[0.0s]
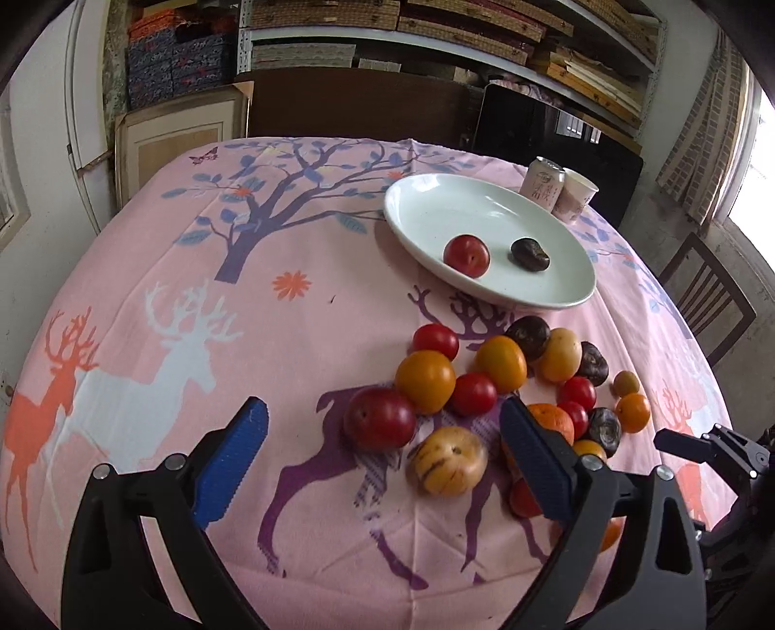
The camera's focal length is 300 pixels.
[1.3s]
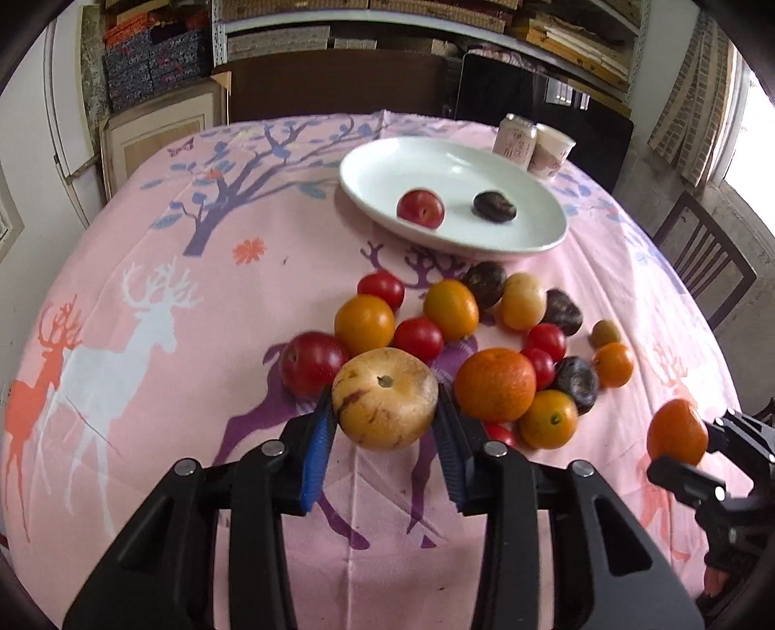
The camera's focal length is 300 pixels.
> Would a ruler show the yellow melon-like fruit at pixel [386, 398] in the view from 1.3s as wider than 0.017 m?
Yes.
